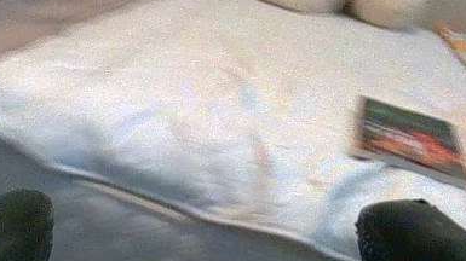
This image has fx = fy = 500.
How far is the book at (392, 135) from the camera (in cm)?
64.4
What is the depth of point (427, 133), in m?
0.704
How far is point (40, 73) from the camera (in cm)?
70.4
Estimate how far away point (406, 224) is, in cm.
8.5
